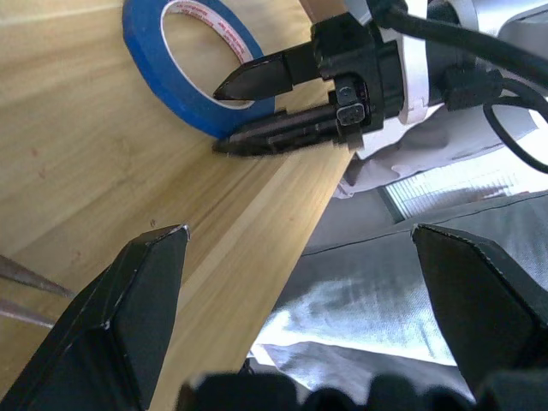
As far as I can tell, point (72,46) is 16.4 cm from the camera.
Point (232,290) appears at a camera distance of 18.6 cm.
The distance between the lens and point (512,293) is 6.5 cm.
In the real scene, point (512,293) and point (72,46) are separated by 20.0 cm, point to point.
From the viewpoint of this photo, point (10,355) is 11.3 cm away.
Comparing point (175,45) and point (421,102), the smaller distance from the camera belongs to point (421,102).
